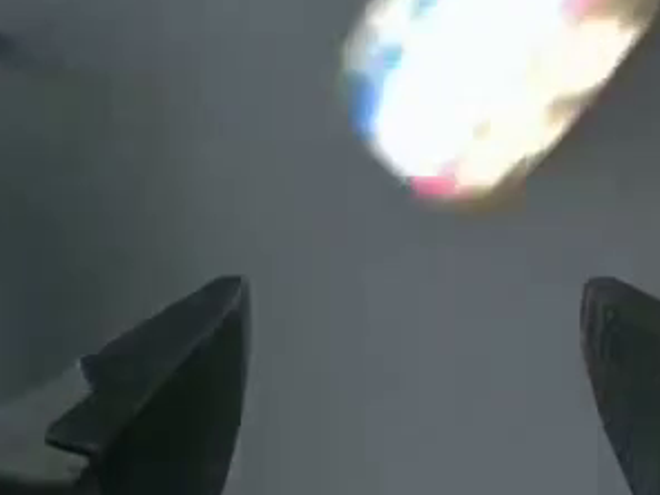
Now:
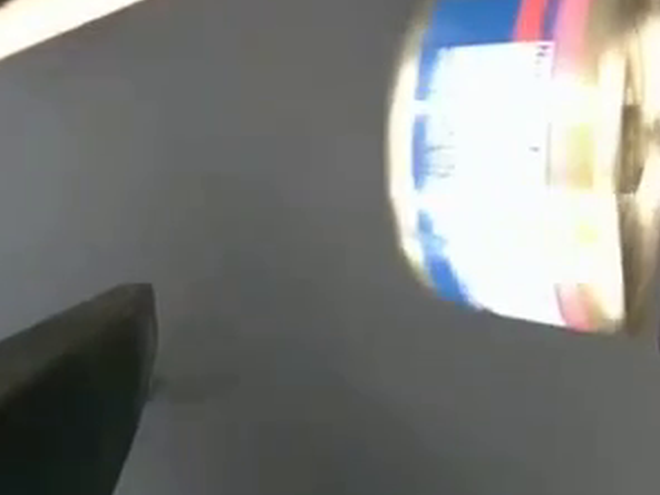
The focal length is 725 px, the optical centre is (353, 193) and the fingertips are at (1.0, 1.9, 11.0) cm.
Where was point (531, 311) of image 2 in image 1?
[413, 164]
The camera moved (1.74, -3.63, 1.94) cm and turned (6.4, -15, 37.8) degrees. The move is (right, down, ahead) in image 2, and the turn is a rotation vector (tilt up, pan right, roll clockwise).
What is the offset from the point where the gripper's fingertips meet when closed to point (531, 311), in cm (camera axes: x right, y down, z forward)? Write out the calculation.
Same point in image 1: (413, 164)
Lens distortion: small
With the camera's turn undone = (413, 164) rotated by (-6.4, 15, -37.8) degrees = (592, 145)
Shift in y = 145 − 311 = -166 px
Pixels from centre = 145 − 193 = -48 px
Depth = (focal length × move down − pixels from centre × move ahead) / shift = (725 × (-3.63) − (-48) × 1.94) / (-166) = (-2631.75 − (-93.12)) / (-166) = -2538.63 / (-166) = 15.3 cm
Right of the camera = (x − centre x) × depth / focal length = (531 − 353) × 15.3 / 725 = 3.8 cm
Down from the camera = (y − centre y) × depth / focal length = (311 − 193) × 15.3 / 725 = 2.5 cm
Offset = (right, down, depth) − fingertips = (3.8, 2.5, 15.3) − (1.0, 1.9, 11.0) = (2.8, 0.6, 4.3) cm
Would the fingertips close on that exact spot? no
